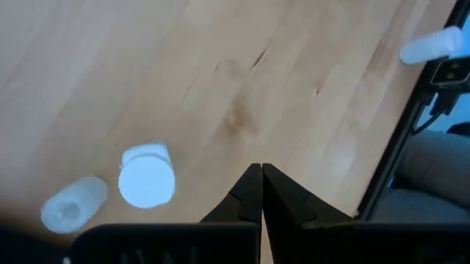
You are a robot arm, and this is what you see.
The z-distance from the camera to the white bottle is 17.4 centimetres.
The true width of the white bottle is 3.9 centimetres.
